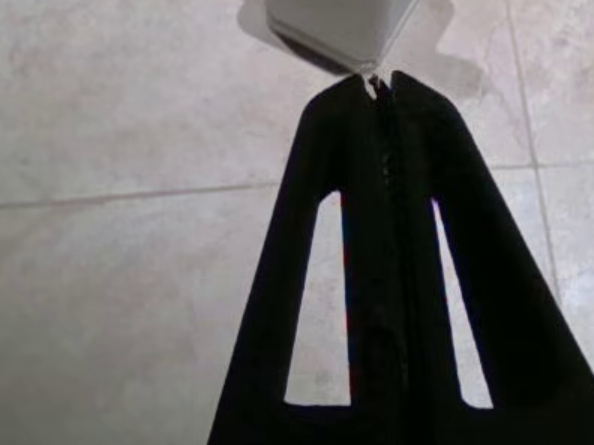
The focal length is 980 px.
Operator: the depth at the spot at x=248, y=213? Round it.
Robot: approximately 0.72 metres
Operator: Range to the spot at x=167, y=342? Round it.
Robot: approximately 0.70 metres
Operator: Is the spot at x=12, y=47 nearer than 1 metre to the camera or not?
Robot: yes
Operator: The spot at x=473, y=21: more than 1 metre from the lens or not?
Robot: no
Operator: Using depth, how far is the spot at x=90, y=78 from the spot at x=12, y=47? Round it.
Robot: approximately 0.07 metres
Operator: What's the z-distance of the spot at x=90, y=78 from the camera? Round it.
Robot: approximately 0.76 metres
